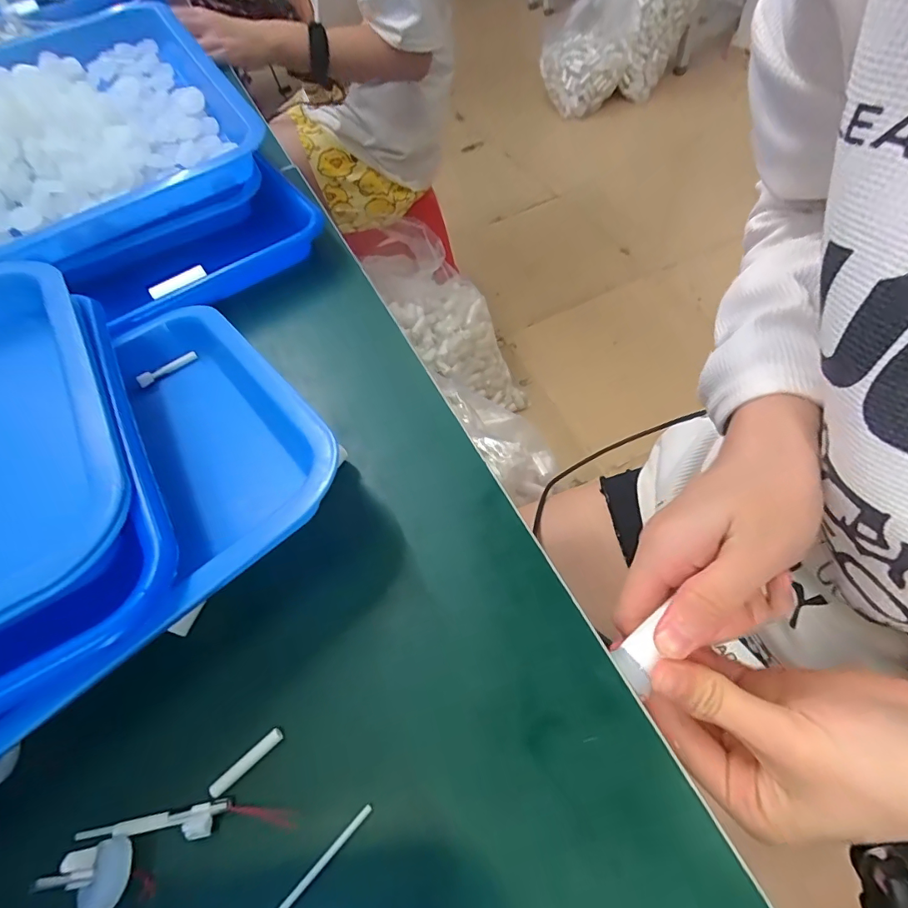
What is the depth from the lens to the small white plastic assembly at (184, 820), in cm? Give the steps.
Edge pixels: (75, 841), (233, 806)
Physical span parallel to the image plane ≈ 6.1 cm
Span in the image = √((233 - 75)² + (841 - 806)²) = 162 px
Focal length ≈ 470 px
Depth = focal length · physical span / span in the image = 470 · 6.1 / 162 = 17.7 cm
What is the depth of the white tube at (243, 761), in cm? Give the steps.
Edge pixels: (210, 796), (282, 730)
Physical span parallel to the image plane ≈ 3.9 cm
Span in the image = √((282 - 210)² + (796 - 730)²) = 98 px
Depth = focal length · physical span / span in the image = 470 · 3.9 / 98 = 18.7 cm
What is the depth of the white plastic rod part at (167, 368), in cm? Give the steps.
Edge pixels: (137, 384), (197, 354)
Physical span parallel to the image plane ≈ 4.4 cm
Span in the image = √((197 - 137)² + (384 - 354)²) = 67 px
Depth = focal length · physical span / span in the image = 470 · 4.4 / 67 = 30.9 cm
